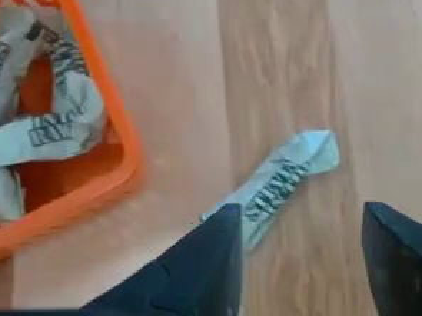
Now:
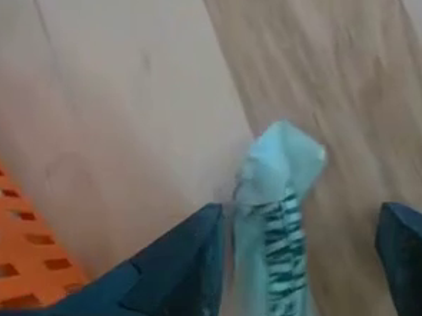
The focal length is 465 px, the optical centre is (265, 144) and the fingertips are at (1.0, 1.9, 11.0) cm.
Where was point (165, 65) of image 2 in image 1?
[186, 40]
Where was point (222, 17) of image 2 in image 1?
[226, 24]
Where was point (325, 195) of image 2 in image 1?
[257, 135]
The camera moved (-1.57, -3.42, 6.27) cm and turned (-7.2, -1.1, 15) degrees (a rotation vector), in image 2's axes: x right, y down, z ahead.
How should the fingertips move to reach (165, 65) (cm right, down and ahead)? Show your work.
Same point in image 1: (186, 40)
Lens distortion: small
With the camera's turn undone = (186, 40) rotated by (7.2, 1.1, -15) degrees = (160, 2)
Disparity in y = 2 − 65 = -63 px
Pixels from centre = 2 − 144 = -142 px
Depth = (focal length × move down − pixels from centre × move ahead) ÷ disparity = (465 × (-3.42) − (-142) × 6.27) ÷ (-63) = (-1590.3 − (-890.34)) ÷ (-63) = -699.96 ÷ (-63) = 11.1 cm
Right of the camera = (x − centre x) × depth ÷ focal length = (165 − 265) × 11.1 ÷ 465 = -2.4 cm
Down from the camera = (y − centre y) × depth ÷ focal length = (65 − 144) × 11.1 ÷ 465 = -1.9 cm
Offset = (right, down, depth) − fingertips = (-2.4, -1.9, 11.1) − (1.0, 1.9, 11.0) = (-3.4, -3.8, 0.1) cm
Between the fingers? no
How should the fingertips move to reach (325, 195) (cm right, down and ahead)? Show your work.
Same point in image 1: (257, 135)
Lens distortion: small
With the camera's turn undone = (257, 135) rotated by (7.2, 1.1, -15) degrees = (256, 78)
Disparity in y = 78 − 195 = -117 px
Pixels from centre = 78 − 144 = -66 px
Depth = (focal length × move down − pixels from centre × move ahead) ÷ disparity = (465 × (-3.42) − (-66) × 6.27) ÷ (-117) = (-1590.3 − (-413.82)) ÷ (-117) = -1176.48 ÷ (-117) = 10.1 cm
Right of the camera = (x − centre x) × depth ÷ focal length = (325 − 265) × 10.1 ÷ 465 = 1.3 cm
Down from the camera = (y − centre y) × depth ÷ focal length = (195 − 144) × 10.1 ÷ 465 = 1.1 cm
Offset = (right, down, depth) − fingertips = (1.3, 1.1, 10.1) − (1.0, 1.9, 11.0) = (0.3, -0.8, -0.9) cm
Between the fingers? maybe
